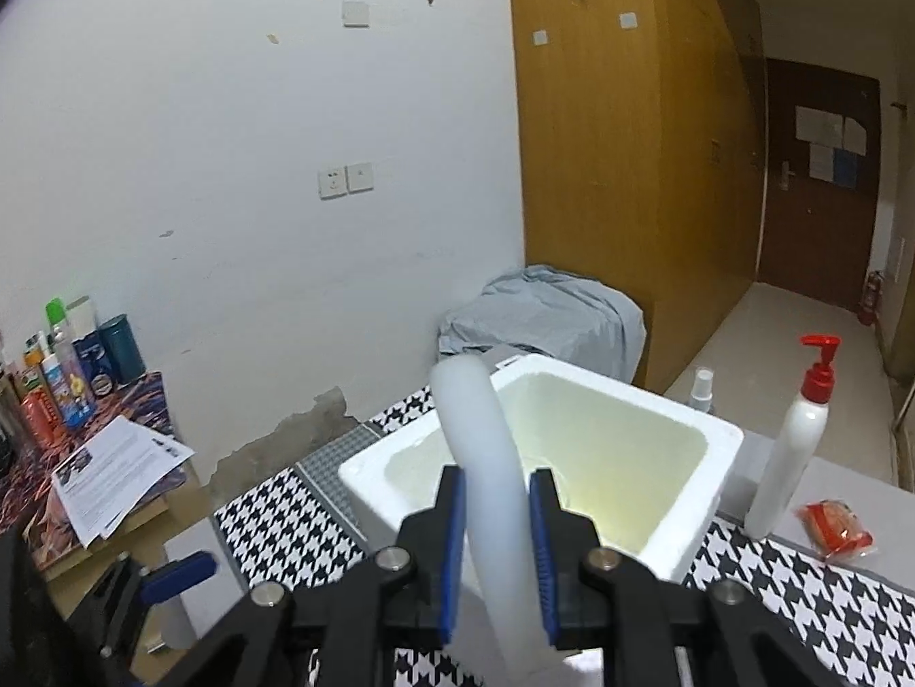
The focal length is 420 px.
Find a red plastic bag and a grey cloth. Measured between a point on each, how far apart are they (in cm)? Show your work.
Red plastic bag: pixel (833, 527), depth ≈ 28.2 cm
Grey cloth: pixel (572, 318), depth ≈ 133.6 cm
Gap in the image plane ≈ 33.2 cm
Depth gap = 133.6 - 28.2 = 105.4 cm
Distance = √(gap in the image plane² + depth gap²) = √(33.2² + 105.4²) = 110.5 cm
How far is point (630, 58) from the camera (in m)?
1.015
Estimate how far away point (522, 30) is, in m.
1.191
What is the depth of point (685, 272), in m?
1.594
